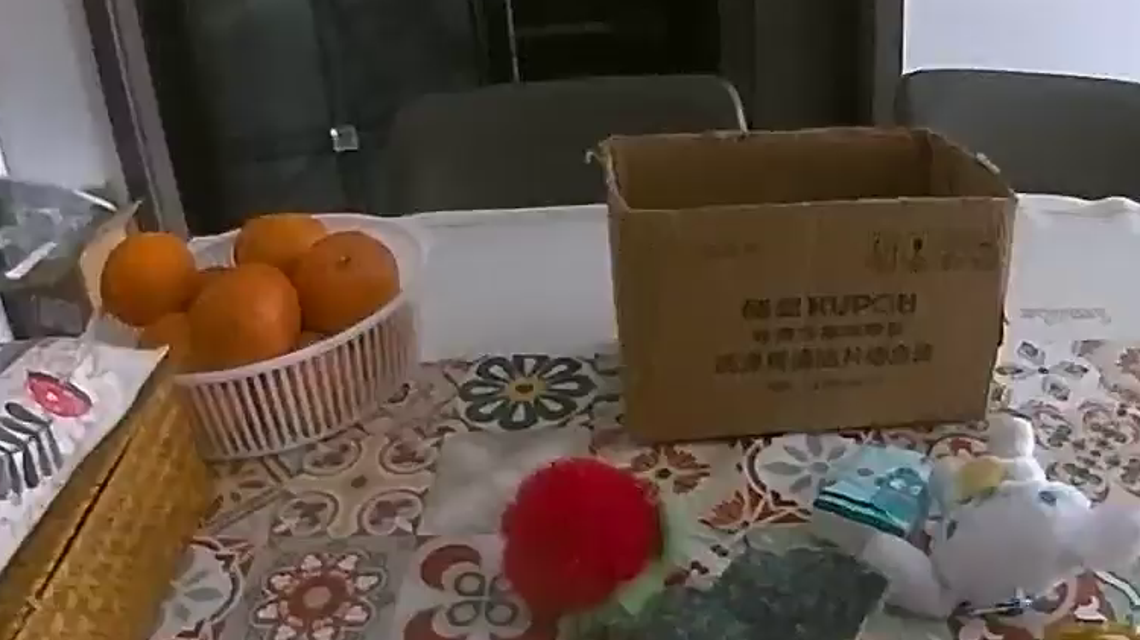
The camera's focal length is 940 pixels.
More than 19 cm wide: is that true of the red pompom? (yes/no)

No

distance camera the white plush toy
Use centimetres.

41 cm

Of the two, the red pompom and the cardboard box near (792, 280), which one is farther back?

The cardboard box

